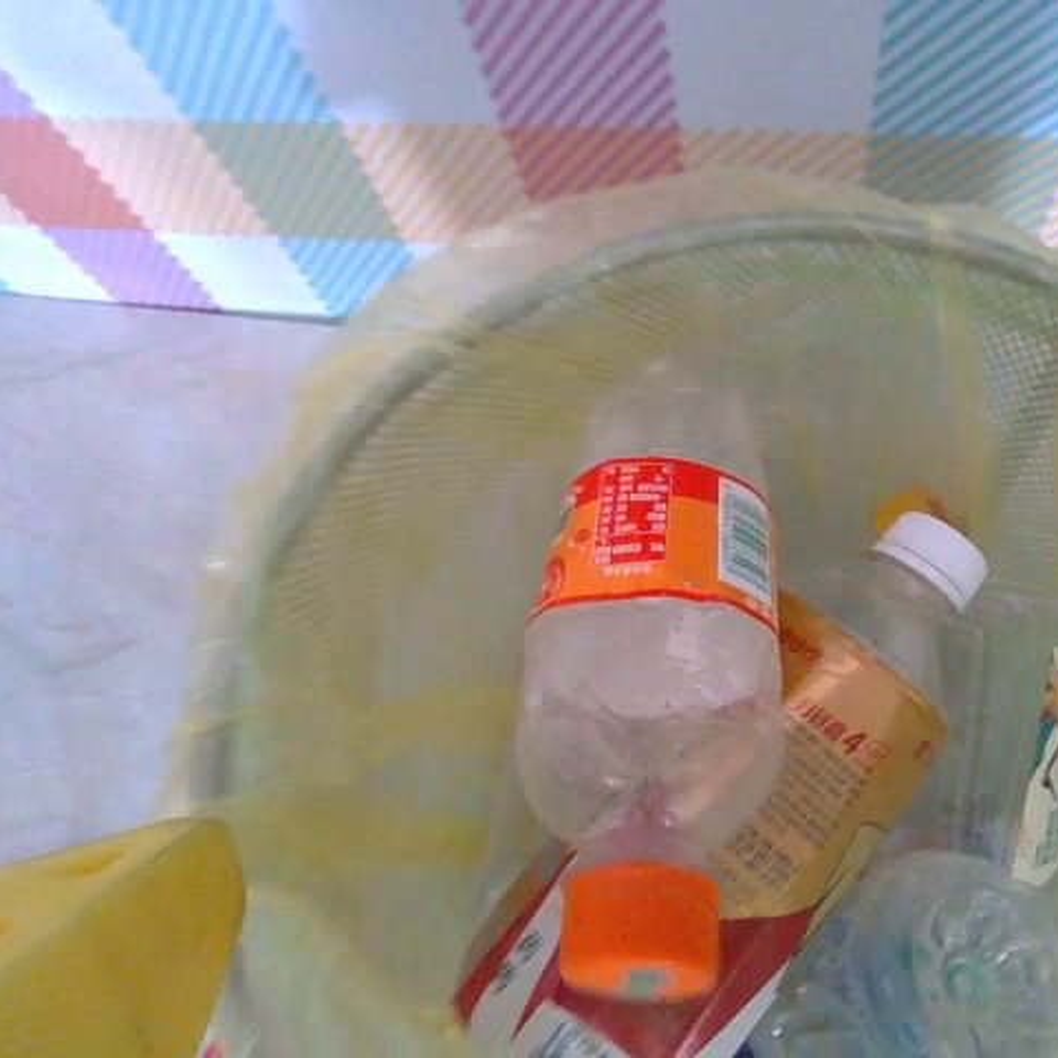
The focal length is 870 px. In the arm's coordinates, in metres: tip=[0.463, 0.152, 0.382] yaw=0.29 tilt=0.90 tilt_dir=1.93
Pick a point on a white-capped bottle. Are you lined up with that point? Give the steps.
White-capped bottle: at (911, 605)
Where the gripper would land if lowered vertically: (707, 891)
Gap right in the picture ≈ 0.057 m
Gap up in the picture ≈ 0.077 m
Picture right, in the arm's axes = (cos(yaw), sin(yaw)) = (cos(0.29), sin(0.29)) = (0.958, 0.286)
Picture up, in the arm's axes = (-sin(yaw), cos(yaw)) = (-0.286, 0.958)
Move = gap right × picture right + gap up × picture up = 0.057 × (0.958, 0.286) + 0.077 × (-0.286, 0.958) = (0.033, 0.090) m
Target = tip + move = (0.463, 0.152) + (0.033, 0.090) = (0.496, 0.242) m
Length of the move = √(0.033² + 0.090²) = 0.096 m
Lined up (within 0.02 m)? 0.096 ≥ 0.02, so no
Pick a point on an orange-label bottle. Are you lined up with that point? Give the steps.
Orange-label bottle: at (649, 662)
Where the gripper would land if lowered vertically: (707, 891)
Gap right in the picture ≈ -0.011 m
Gap up in the picture ≈ 0.045 m
Picture right, in the arm's axes = (cos(yaw), sin(yaw)) = (cos(0.29), sin(0.29)) = (0.958, 0.286)
Picture up, in the arm's axes = (-sin(yaw), cos(yaw)) = (-0.286, 0.958)
Move = gap right × picture right + gap up × picture up = -0.011 × (0.958, 0.286) + 0.045 × (-0.286, 0.958) = (-0.023, 0.040) m
Target = tip + move = (0.463, 0.152) + (-0.023, 0.040) = (0.440, 0.192) m
Length of the move = √((-0.023)² + 0.040²) = 0.046 m
Lined up (within 0.02 m)? 0.046 ≥ 0.02, so no
